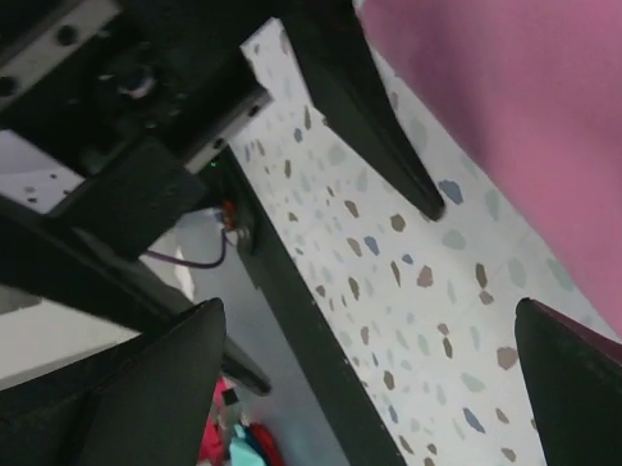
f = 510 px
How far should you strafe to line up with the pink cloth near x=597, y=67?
Right: 7.6 centimetres.

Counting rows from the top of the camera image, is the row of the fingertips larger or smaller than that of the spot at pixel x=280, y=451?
Smaller.

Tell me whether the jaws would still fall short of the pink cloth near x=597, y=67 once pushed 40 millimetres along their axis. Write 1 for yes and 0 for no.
1

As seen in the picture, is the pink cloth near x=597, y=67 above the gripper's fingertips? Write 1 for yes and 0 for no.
1.

